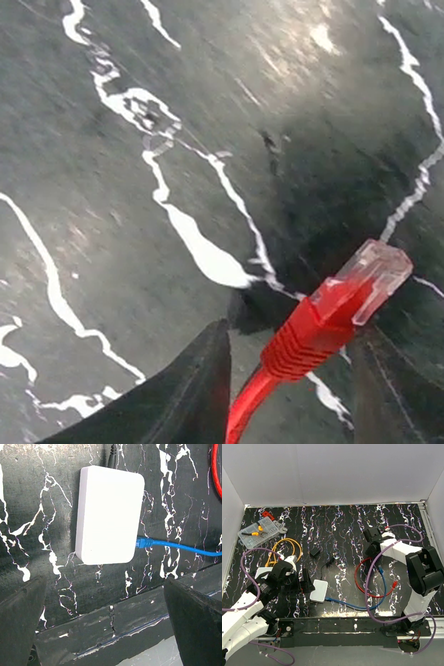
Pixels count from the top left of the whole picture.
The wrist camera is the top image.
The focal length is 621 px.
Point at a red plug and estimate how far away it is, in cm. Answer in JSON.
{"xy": [343, 307], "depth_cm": 13.9}
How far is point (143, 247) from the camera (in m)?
0.153
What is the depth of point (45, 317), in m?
0.165
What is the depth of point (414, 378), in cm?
10.6
